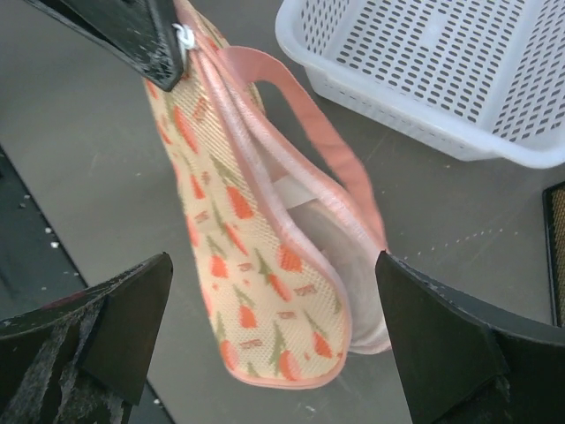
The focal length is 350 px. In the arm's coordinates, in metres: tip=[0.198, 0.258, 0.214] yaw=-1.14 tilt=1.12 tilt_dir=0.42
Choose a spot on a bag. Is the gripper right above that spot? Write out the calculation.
Bag: pixel (289, 242)
Spot straight below the gripper: (269, 285)
Gap right in the picture ≈ 0.008 m
Gap up in the picture ≈ 0.013 m
Picture right, in the arm's axes = (cos(yaw), sin(yaw)) = (cos(-1.14), sin(-1.14)) = (0.418, -0.909)
Picture up, in the arm's axes = (-sin(yaw), cos(yaw)) = (0.909, 0.418)
Move = gap right × picture right + gap up × picture up = 0.008 × (0.418, -0.909) + 0.013 × (0.909, 0.418) = (0.015, -0.002) m
Goal = tip + move = (0.198, 0.258) + (0.015, -0.002) = (0.213, 0.256) m
Distance to move = √(0.015² + (-0.002)²) = 0.015 m
Lined up (within 0.02 m)? 0.015 < 0.02, so yes
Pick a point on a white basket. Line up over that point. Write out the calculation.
White basket: pixel (463, 75)
Spot straight below the gripper: (269, 285)
Gap right in the picture ≈ 0.217 m
Gap up in the picture ≈ 0.231 m
Picture right, in the arm's axes = (cos(yaw), sin(yaw)) = (cos(-1.14), sin(-1.14)) = (0.418, -0.909)
Picture up, in the arm's axes = (-sin(yaw), cos(yaw)) = (0.909, 0.418)
Move = gap right × picture right + gap up × picture up = 0.217 × (0.418, -0.909) + 0.231 × (0.909, 0.418) = (0.301, -0.101) m
Goal = tip + move = (0.198, 0.258) + (0.301, -0.101) = (0.499, 0.157) m
Distance to move = √(0.301² + (-0.101)²) = 0.317 m
Lined up to begin with (within 0.02 m)? 0.317 ≥ 0.02, so no
